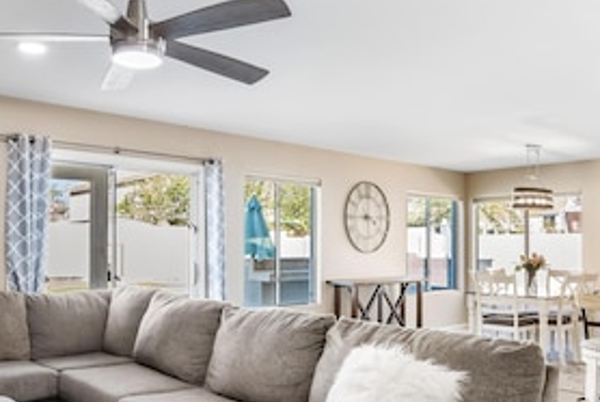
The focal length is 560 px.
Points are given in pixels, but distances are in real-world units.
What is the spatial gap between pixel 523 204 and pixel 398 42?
3.69 meters

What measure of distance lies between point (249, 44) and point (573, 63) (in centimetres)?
212

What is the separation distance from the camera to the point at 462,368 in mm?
2117

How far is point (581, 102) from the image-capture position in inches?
197

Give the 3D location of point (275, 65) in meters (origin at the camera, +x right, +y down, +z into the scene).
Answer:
(-0.20, -0.87, 3.82)

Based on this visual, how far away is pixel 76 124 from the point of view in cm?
461

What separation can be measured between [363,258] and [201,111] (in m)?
3.31

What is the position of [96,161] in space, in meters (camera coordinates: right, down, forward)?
(-1.83, -0.35, 4.80)

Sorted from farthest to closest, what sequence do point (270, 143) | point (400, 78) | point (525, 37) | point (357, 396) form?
point (270, 143) > point (400, 78) > point (525, 37) > point (357, 396)

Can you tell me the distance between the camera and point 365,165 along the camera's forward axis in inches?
294

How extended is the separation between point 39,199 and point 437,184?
5924mm

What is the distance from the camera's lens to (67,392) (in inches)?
122

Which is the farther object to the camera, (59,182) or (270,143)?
(270,143)

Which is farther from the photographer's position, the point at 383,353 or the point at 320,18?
the point at 320,18

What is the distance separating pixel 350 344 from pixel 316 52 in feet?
6.37

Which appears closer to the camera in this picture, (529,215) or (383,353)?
(383,353)

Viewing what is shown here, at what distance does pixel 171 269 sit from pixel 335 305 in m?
2.33

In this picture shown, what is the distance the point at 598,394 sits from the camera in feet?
14.1

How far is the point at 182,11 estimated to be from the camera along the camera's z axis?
286cm

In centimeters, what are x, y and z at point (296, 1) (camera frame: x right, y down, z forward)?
(-4, -96, 286)

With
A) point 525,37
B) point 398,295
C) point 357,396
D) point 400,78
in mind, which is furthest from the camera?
point 398,295

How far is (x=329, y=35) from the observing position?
11.0ft

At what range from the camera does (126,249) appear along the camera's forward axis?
5.01 meters
